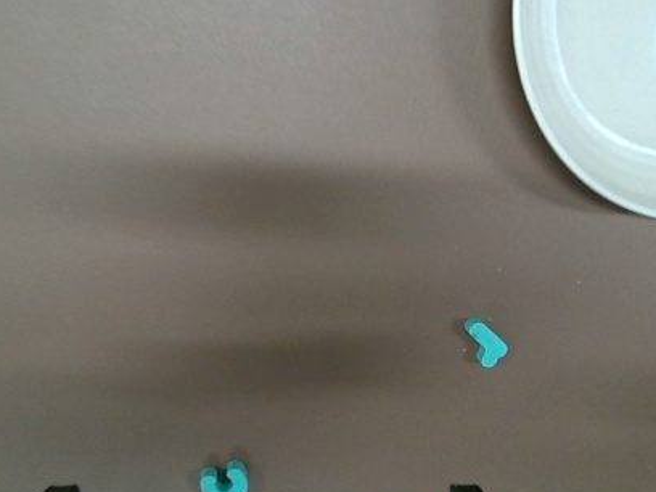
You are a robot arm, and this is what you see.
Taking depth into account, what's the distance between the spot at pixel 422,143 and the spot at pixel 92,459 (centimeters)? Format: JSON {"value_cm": 23.2}
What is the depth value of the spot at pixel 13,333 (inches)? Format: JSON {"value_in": 11.6}
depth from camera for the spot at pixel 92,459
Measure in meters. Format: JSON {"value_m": 0.317}
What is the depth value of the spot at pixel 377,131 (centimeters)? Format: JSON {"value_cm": 29.3}
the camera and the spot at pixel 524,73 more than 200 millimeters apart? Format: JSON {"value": true}
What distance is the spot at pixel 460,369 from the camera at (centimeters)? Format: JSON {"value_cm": 33.0}
